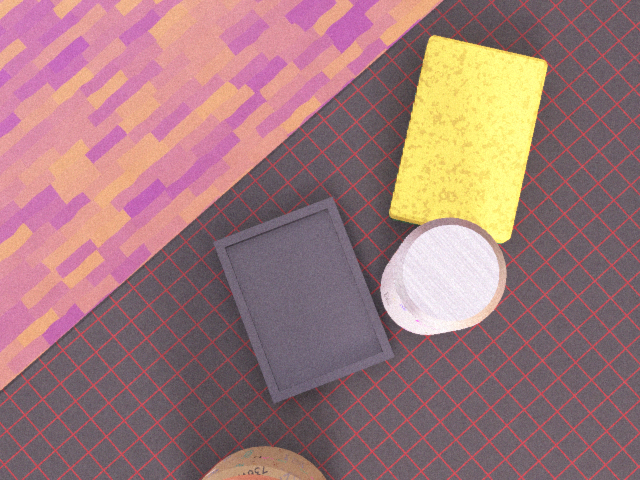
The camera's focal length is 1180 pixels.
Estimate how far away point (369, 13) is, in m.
1.541
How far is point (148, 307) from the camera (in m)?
0.682
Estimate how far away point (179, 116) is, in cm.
152.9
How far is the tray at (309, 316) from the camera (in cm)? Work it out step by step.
True size: about 9.8 cm
Endpoints: (272, 219), (334, 379)
Size in pixels = sqrt((334 - 272)^2 + (379 - 219)^2) = 172 px
Depth = focal length * true size / size in pixels = 1180 * 9.8 / 172 = 67.2 cm
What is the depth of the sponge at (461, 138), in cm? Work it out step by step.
True size: about 6.9 cm
Endpoints: (408, 126), (528, 153)
Size in pixels = sqrt((528 - 408)^2 + (153 - 126)^2) = 123 px
Depth = focal length * true size / size in pixels = 1180 * 6.9 / 123 = 66.2 cm
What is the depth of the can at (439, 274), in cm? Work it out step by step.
True size: about 5.2 cm
Endpoints: (404, 240), (483, 318)
Size in pixels = sqrt((483 - 404)^2 + (318 - 240)^2) = 111 px
Depth = focal length * true size / size in pixels = 1180 * 5.2 / 111 = 55.3 cm
